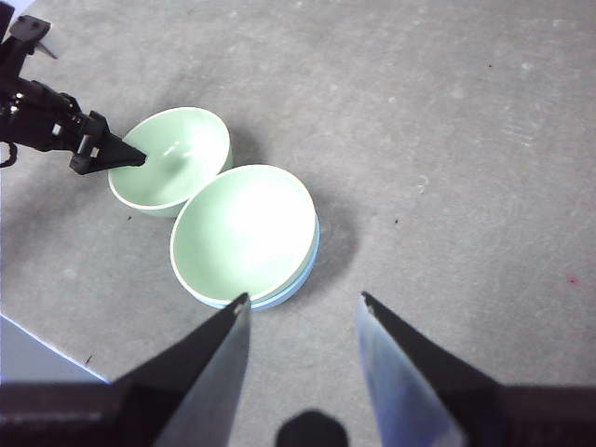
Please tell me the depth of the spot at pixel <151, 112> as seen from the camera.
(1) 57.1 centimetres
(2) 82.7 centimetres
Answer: (1)
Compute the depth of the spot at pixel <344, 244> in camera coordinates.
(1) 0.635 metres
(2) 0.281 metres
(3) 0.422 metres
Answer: (3)
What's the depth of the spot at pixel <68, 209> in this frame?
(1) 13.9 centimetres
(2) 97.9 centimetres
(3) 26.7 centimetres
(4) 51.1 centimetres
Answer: (4)
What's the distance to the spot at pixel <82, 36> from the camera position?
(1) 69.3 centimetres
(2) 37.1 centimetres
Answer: (1)
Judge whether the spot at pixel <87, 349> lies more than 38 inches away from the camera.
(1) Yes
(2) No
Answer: (2)
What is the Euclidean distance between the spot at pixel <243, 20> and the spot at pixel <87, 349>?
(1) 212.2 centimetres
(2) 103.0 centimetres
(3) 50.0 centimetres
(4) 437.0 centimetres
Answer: (3)
